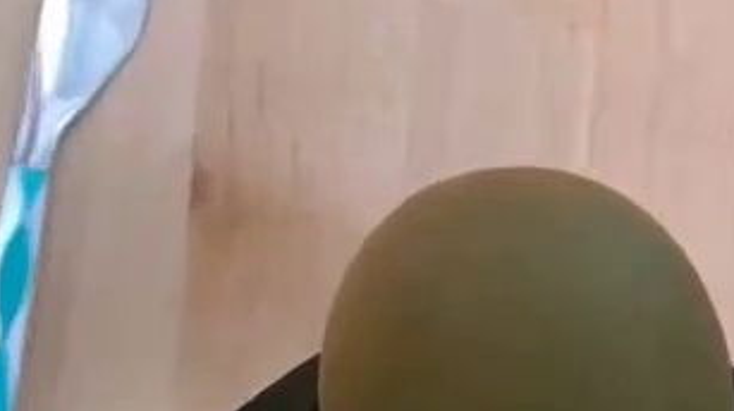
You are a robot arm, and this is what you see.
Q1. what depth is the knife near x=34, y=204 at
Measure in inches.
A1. 6.2in

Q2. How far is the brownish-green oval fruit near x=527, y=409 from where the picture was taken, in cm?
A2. 7.2cm

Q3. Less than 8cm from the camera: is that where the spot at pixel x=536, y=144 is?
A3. nope

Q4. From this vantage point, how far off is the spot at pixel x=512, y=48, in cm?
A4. 18.3cm

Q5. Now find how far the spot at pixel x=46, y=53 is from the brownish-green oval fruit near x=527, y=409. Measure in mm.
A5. 126mm

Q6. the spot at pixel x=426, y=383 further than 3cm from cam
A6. yep

